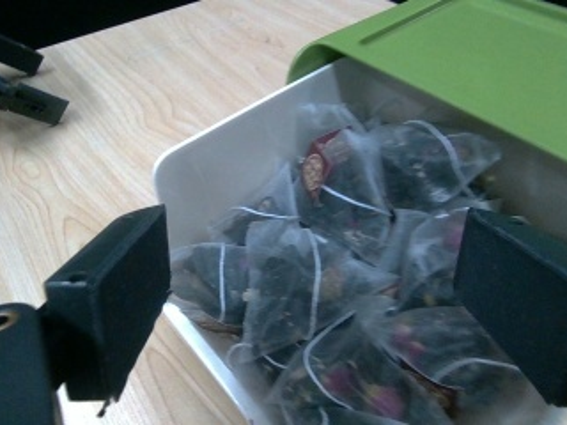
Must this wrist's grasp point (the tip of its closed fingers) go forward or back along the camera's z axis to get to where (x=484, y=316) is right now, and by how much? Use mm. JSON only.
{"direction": "back", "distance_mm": 26}

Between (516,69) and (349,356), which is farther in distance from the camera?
(516,69)

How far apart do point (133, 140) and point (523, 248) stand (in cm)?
30.2

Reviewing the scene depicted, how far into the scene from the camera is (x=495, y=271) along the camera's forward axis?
8.4 cm

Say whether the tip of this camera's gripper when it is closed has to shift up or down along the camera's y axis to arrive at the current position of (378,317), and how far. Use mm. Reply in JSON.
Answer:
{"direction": "down", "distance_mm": 27}

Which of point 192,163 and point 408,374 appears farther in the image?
point 192,163

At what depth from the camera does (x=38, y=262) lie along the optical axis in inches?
9.31

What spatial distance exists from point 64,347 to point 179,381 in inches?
5.78

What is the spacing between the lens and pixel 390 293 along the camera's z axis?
0.130 meters

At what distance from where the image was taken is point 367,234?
6.32 inches

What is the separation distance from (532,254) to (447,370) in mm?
55

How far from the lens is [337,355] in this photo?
0.127m

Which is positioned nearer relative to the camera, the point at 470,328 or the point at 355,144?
the point at 470,328

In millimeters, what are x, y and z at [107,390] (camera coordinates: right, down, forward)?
(-30, 31, 65)

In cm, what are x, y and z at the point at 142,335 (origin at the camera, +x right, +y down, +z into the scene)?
(-2.9, 2.6, 7.9)

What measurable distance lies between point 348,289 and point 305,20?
0.429m

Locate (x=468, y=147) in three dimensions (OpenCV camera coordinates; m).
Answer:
(0.068, -0.024, 0.143)

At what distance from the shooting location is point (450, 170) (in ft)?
0.480

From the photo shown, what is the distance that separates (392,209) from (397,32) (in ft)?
0.284

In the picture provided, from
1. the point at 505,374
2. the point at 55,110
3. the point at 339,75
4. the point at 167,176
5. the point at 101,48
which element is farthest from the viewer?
the point at 101,48

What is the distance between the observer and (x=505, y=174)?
0.551 ft

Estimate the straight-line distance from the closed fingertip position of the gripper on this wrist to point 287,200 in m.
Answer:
0.060

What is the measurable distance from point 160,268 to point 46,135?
11.58 inches

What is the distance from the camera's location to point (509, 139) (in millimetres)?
139

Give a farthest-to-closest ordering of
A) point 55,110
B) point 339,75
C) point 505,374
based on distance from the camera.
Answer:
1. point 55,110
2. point 339,75
3. point 505,374

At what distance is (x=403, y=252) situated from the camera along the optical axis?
0.142 metres

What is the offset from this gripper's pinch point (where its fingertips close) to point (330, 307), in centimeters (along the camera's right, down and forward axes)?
(1.0, 2.6, 1.9)
